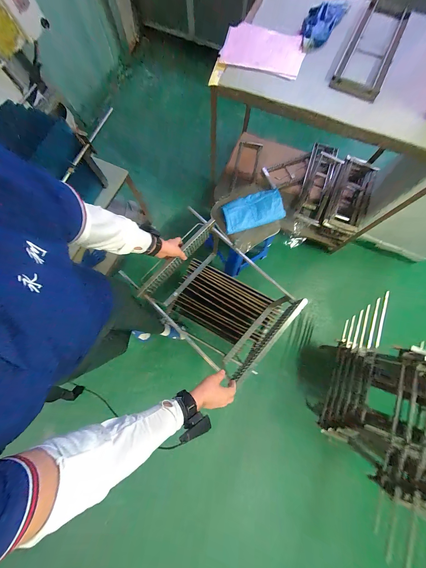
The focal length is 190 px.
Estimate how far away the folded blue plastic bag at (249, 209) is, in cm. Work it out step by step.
Edge pixels: (223, 220), (283, 202)
True size ≈ 31.9 cm
Size in the image = sqrt((283 - 223)^2 + (220 - 202)^2) = 63 px
Depth = focal length * true size / size in the image = 190 * 31.9 / 63 = 96.2 cm
